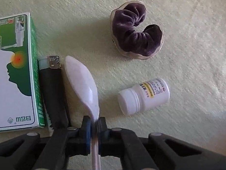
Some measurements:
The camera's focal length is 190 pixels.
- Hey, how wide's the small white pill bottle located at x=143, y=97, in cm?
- Maybe 2.4 centimetres.
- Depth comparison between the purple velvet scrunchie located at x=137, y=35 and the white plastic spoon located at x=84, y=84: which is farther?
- Probably the purple velvet scrunchie.
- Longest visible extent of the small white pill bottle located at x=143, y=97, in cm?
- Maybe 4.9 centimetres.
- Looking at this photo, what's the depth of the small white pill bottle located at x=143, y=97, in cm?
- It's roughly 16.1 centimetres from the lens.
